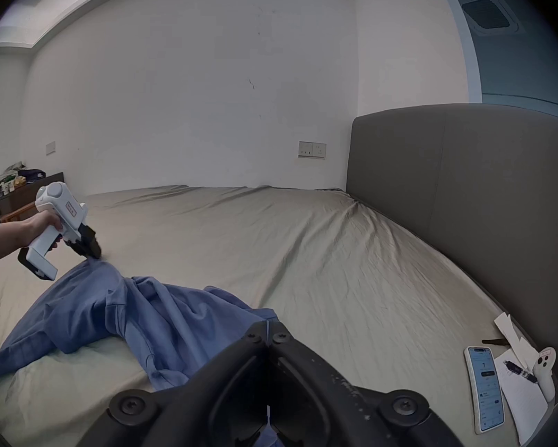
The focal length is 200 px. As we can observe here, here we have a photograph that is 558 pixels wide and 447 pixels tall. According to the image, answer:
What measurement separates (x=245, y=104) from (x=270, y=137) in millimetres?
258

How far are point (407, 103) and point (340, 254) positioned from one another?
0.781 m

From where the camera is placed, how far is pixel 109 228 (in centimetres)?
54.7

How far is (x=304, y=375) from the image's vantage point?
0.186 feet

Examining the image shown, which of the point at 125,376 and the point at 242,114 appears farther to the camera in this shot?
the point at 242,114

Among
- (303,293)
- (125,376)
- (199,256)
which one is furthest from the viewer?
(199,256)

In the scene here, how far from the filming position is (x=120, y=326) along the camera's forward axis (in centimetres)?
16.9

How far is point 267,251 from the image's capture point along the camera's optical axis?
1.581 ft

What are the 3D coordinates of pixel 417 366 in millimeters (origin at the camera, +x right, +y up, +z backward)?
(206, -202, -187)

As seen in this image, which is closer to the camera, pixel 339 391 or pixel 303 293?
pixel 339 391

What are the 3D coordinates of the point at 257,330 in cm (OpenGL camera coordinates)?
(-1.1, -5.5, -9.1)

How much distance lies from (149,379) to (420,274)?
0.583 m

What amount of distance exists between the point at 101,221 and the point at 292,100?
3.909ft

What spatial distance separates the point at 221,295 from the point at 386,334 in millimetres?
273

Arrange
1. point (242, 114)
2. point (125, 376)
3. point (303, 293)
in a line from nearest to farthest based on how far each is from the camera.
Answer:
point (125, 376)
point (303, 293)
point (242, 114)

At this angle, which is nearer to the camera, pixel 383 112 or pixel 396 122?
pixel 396 122

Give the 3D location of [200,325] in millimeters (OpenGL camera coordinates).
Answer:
(-101, -130, -218)

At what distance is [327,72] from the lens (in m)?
1.000

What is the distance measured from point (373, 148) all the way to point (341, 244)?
64.5cm

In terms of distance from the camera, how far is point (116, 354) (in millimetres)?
170

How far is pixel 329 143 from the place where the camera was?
1176 mm

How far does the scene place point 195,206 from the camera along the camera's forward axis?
799 mm

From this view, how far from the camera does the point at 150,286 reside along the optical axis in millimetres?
235
